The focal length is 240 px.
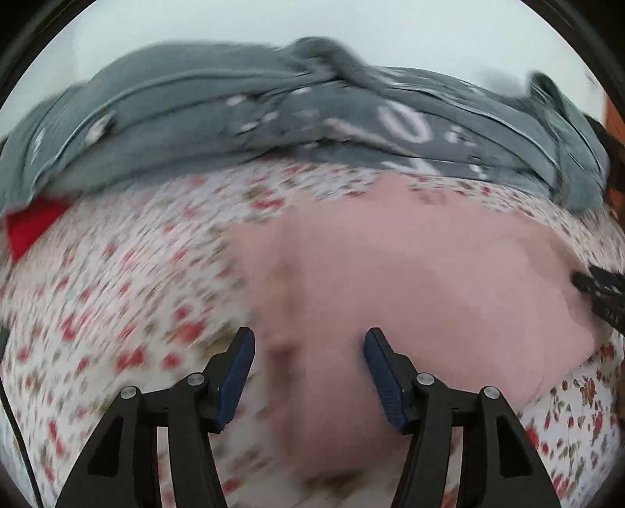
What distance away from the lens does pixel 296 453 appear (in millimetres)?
94

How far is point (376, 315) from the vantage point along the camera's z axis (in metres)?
0.140

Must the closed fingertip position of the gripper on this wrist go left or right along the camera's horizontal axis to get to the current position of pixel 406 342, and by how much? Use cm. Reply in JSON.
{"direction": "right", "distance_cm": 5.7}

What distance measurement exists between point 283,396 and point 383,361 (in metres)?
0.060

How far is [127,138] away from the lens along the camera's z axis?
0.267 metres

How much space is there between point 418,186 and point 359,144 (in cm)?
11.7

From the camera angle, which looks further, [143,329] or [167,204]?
[167,204]

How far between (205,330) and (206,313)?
0.045ft

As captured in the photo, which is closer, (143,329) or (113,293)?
(143,329)

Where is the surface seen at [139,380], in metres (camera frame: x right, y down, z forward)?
(-0.110, 0.070, 0.115)

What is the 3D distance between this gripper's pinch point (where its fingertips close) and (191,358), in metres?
0.077

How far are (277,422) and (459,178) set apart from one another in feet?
1.444

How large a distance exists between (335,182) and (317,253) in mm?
175

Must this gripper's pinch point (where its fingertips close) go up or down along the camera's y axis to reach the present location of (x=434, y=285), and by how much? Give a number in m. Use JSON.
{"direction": "up", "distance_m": 0.025}

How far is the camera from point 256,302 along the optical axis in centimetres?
16.3

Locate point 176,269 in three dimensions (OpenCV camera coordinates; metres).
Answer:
(-0.119, -0.002, 0.193)

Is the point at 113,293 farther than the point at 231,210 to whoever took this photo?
No

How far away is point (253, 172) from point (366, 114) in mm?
199

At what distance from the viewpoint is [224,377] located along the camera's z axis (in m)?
0.076

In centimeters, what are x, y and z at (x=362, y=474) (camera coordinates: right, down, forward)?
(2.5, 9.7, 8.2)

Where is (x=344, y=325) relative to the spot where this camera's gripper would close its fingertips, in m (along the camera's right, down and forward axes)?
(0.021, -0.003, 0.007)

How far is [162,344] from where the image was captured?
0.450ft

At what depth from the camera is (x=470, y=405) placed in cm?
6.1

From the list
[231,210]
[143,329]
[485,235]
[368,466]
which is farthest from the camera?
[231,210]

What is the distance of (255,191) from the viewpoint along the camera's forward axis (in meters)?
0.305

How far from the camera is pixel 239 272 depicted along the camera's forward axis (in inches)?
7.47

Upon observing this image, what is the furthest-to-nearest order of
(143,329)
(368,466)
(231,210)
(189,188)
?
(189,188) → (231,210) → (143,329) → (368,466)
